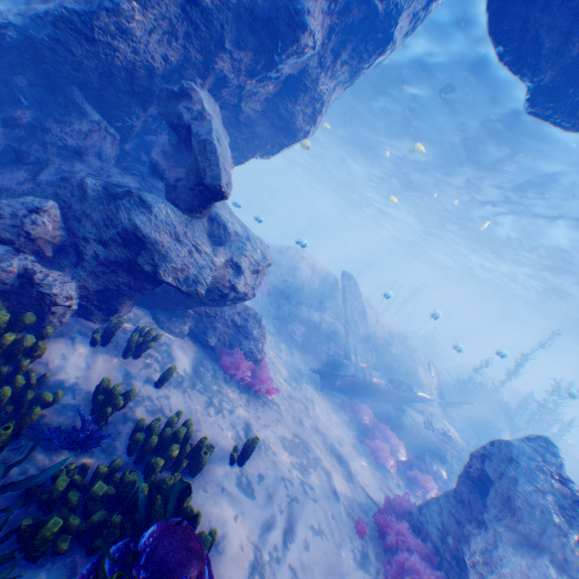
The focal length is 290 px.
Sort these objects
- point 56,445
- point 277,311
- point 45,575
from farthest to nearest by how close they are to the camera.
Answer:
1. point 277,311
2. point 56,445
3. point 45,575

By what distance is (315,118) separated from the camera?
9320 mm

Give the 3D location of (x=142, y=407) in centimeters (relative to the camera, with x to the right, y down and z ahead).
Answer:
(-269, 215, 533)

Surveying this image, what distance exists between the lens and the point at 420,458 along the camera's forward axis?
11779mm

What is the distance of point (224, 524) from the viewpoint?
4.39 metres

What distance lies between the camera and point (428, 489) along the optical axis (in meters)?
10.5

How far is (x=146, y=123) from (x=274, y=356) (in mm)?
8975

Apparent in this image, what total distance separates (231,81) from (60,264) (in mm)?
5659

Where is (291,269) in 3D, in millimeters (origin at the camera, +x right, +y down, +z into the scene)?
(137, -1232, 18365)

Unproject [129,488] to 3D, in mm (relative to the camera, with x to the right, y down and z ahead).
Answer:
(-2096, 2612, 3820)

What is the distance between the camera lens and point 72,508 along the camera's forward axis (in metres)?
3.36

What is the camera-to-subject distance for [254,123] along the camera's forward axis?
9041mm

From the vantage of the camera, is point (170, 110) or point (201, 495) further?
point (170, 110)

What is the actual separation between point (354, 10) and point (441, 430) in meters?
15.0

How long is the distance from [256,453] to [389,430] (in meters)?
8.15

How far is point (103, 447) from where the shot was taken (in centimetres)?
435

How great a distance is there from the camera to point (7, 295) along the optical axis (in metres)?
4.17

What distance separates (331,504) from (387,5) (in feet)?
37.5

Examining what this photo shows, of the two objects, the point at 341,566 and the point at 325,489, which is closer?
the point at 341,566

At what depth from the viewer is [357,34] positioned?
24.8 ft

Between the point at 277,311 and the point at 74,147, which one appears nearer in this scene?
the point at 74,147

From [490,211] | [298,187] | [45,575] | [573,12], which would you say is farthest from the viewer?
[298,187]

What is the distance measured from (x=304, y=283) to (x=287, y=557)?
48.3 ft
